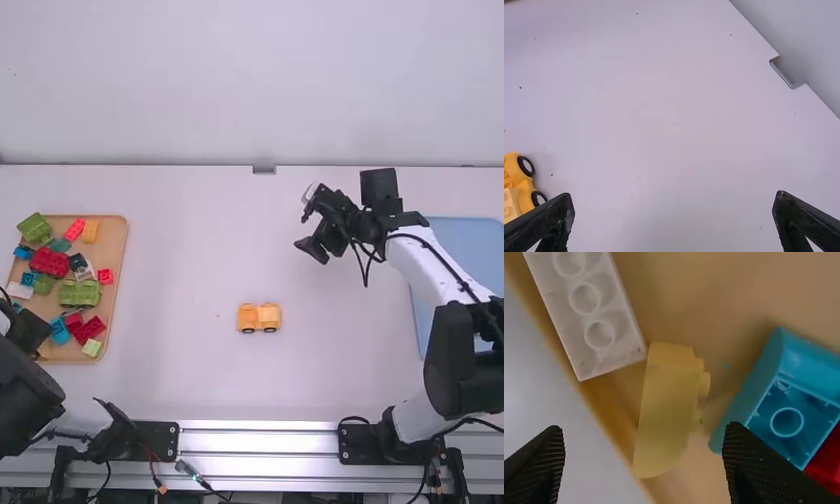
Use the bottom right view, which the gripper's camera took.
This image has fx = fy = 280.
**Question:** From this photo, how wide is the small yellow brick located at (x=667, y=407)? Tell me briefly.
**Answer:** Around 2.3 cm, I'd say.

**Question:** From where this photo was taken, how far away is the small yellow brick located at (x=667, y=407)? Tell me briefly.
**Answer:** 10.7 cm from the camera.

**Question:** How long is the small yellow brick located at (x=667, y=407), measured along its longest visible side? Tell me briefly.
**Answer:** I make the small yellow brick located at (x=667, y=407) about 5.4 cm.

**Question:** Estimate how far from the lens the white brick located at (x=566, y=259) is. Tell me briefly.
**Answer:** About 11.5 cm from the camera.

